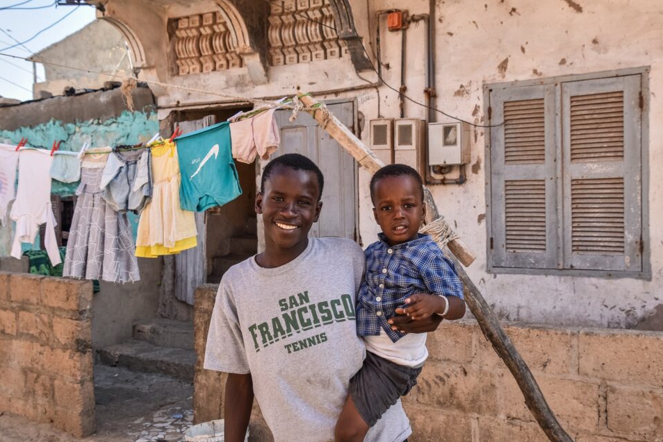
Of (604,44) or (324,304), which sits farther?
(604,44)

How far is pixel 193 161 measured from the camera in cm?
507

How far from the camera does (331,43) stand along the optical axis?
258 inches

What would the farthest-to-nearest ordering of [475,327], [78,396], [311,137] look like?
[311,137] → [78,396] → [475,327]

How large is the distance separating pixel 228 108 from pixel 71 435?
3907mm

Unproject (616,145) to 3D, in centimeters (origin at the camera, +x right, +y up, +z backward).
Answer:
(233, 62, -532)

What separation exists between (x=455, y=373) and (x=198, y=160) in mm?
2547

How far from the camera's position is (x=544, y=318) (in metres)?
5.59

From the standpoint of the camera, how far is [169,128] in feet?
25.7

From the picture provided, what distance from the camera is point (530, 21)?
5.56m

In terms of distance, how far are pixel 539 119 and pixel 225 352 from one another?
14.3 ft

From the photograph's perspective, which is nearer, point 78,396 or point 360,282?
point 360,282

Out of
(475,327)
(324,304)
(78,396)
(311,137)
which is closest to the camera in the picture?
(324,304)

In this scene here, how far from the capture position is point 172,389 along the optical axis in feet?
22.1

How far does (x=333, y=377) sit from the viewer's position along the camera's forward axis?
1899 millimetres

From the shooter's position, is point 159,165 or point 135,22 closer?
point 159,165

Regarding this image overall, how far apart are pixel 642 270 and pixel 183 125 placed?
16.9 feet

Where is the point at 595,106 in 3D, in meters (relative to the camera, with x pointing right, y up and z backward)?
(2.18, 0.94, -5.35)

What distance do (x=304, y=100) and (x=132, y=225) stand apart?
5.06 m

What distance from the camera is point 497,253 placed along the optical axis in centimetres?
584

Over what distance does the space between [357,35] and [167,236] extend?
255 centimetres

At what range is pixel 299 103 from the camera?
3880 mm

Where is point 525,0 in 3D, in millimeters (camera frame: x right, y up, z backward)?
(1664, 1894, -5575)
